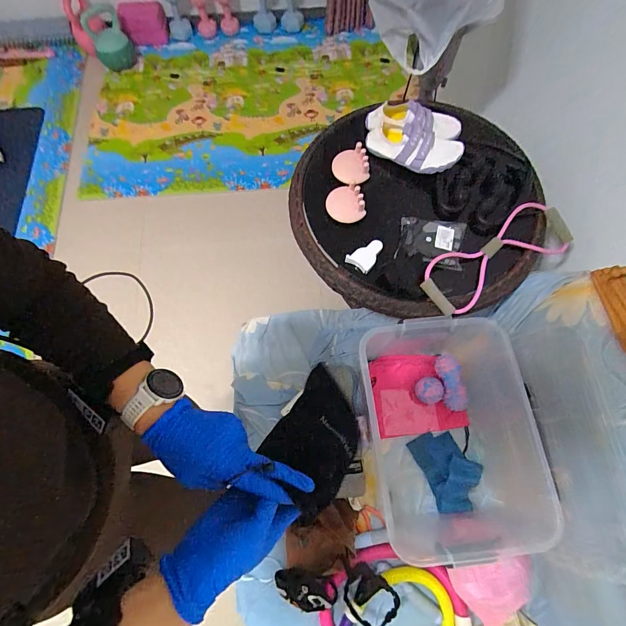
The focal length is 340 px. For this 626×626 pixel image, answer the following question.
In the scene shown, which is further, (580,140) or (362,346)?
(580,140)

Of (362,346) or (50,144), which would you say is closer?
(362,346)

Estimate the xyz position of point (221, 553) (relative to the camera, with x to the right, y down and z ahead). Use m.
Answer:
(-0.087, 0.231, 0.331)

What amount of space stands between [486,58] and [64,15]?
178.3cm

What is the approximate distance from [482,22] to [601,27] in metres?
0.53

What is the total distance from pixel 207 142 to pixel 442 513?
5.488ft

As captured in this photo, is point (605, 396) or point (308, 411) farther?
point (605, 396)

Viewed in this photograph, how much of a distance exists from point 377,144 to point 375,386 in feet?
2.02

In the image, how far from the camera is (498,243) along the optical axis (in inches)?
31.57

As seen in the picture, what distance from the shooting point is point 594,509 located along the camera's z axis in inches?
25.75

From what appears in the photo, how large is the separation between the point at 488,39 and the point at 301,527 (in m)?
1.51

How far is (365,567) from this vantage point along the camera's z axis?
30.31 inches

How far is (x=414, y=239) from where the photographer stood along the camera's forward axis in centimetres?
80.2

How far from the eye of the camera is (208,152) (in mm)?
1574

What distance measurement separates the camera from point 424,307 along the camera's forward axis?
77.7 cm

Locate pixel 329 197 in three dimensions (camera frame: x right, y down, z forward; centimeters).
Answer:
(4.0, -27.8, 82.8)

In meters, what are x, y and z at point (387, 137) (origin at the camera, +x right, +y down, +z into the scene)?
(0.185, -0.434, 0.853)

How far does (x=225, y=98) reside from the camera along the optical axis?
1619 mm

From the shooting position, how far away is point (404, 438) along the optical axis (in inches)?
35.42

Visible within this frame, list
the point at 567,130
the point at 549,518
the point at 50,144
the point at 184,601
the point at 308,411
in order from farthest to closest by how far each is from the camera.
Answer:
the point at 50,144 → the point at 567,130 → the point at 549,518 → the point at 308,411 → the point at 184,601

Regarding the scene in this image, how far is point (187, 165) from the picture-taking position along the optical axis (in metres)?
1.54

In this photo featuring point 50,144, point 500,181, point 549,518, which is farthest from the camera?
point 50,144

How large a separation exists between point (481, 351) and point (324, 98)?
1443mm
